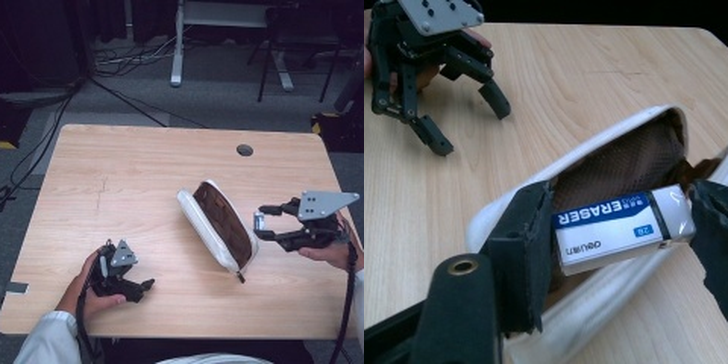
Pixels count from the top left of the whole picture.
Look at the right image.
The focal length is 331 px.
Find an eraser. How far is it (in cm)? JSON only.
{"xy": [619, 228], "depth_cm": 9.3}
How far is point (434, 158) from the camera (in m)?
0.322
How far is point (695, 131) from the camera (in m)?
0.427
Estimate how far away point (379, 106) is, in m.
0.277
